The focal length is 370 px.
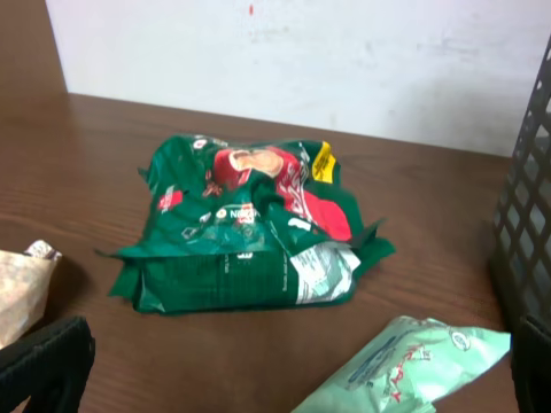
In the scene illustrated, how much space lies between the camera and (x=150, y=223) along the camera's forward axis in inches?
12.50

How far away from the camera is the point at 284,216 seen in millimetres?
312

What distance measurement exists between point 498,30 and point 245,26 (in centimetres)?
35.6

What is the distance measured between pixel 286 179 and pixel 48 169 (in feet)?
1.084

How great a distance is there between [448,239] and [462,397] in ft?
0.604

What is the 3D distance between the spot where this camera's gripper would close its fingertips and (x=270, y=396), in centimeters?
18.3

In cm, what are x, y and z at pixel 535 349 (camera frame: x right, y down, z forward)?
(5.1, 2.8, 7.3)

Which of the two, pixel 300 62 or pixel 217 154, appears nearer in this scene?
pixel 217 154

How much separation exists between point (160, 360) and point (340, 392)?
5.27 inches

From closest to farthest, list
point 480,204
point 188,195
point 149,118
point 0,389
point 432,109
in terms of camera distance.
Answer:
point 0,389
point 188,195
point 480,204
point 432,109
point 149,118

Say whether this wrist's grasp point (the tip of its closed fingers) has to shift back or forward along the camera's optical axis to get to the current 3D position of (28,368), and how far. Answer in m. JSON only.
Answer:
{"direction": "back", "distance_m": 0.024}

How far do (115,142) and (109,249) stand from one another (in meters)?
0.245

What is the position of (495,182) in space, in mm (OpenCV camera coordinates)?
(302, -32, 511)

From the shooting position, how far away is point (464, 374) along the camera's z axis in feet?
0.707

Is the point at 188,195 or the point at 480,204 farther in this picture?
the point at 480,204

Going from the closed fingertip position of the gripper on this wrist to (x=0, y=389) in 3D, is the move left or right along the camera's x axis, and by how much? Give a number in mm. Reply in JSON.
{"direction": "left", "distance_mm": 46}

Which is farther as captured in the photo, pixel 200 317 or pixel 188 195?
pixel 188 195

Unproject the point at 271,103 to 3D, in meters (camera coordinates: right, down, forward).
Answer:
(-0.007, -0.173, 0.629)

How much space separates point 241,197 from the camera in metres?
0.285

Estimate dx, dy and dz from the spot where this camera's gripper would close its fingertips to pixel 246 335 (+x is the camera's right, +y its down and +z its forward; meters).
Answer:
(-0.021, 0.067, 0.195)

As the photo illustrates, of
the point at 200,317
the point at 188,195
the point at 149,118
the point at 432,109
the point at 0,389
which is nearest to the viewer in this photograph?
the point at 0,389

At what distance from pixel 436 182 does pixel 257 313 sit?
32.7 cm

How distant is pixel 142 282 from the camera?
0.283 metres

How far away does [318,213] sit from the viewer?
0.363 m

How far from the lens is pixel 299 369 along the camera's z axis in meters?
0.269

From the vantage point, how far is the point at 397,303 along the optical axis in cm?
32.6

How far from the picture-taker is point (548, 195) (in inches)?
11.25
